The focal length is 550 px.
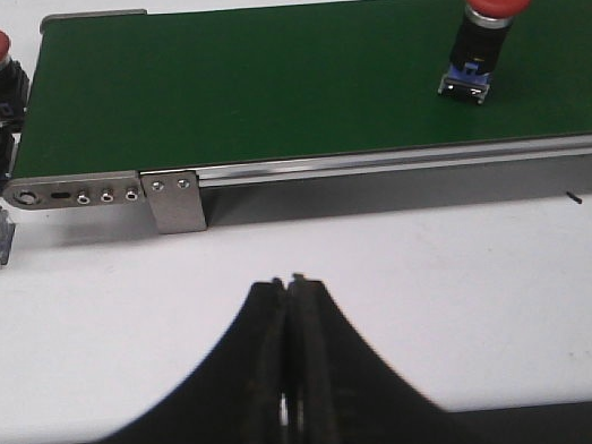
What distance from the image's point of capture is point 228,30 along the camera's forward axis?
40.9 cm

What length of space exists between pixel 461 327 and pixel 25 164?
0.954 feet

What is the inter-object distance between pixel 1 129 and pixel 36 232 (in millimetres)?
77

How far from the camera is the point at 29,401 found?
0.333m

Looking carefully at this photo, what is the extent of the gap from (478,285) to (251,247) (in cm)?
15.6

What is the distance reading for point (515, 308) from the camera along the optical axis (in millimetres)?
371

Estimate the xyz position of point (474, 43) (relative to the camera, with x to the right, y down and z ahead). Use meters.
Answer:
(0.108, -0.108, 0.334)

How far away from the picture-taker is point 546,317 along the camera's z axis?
368mm

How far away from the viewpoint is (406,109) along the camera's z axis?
36.7cm

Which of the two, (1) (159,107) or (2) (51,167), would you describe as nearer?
(2) (51,167)

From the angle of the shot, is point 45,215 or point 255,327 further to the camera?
point 45,215

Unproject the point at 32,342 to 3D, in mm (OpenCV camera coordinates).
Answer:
(-165, 75, 352)

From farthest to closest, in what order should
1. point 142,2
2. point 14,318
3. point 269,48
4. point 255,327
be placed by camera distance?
1. point 142,2
2. point 269,48
3. point 14,318
4. point 255,327

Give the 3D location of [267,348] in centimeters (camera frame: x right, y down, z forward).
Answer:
(-0.5, 2.0, 9.0)

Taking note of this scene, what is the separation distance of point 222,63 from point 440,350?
24.2cm

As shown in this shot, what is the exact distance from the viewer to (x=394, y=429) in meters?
0.069

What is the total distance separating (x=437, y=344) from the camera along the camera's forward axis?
0.357m

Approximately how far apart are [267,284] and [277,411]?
4.1 centimetres

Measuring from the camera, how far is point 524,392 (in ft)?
1.125

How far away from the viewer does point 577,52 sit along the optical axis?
399mm

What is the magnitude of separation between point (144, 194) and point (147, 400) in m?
0.124

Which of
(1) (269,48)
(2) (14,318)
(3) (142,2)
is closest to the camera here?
(2) (14,318)

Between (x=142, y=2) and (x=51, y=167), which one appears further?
(x=142, y=2)
